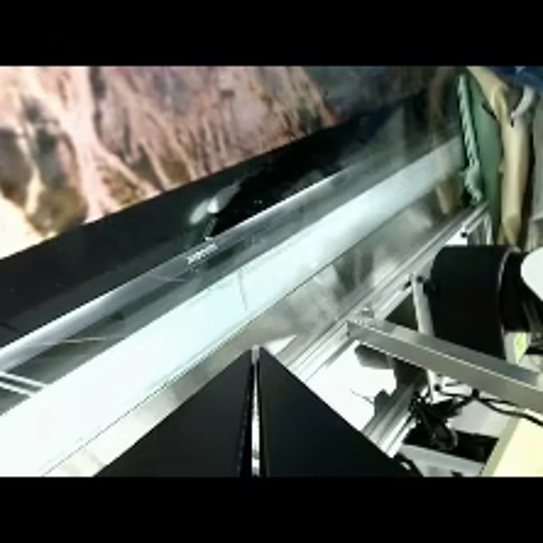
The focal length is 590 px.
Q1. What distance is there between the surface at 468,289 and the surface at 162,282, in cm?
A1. 35.0 cm

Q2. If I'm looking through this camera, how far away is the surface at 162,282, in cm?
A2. 36.3 cm

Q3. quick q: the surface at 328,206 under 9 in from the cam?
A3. no

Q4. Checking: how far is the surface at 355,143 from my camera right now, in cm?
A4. 55.1 cm

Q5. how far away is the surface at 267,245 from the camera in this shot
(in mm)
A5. 441 mm

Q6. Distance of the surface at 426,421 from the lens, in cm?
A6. 60.7 cm

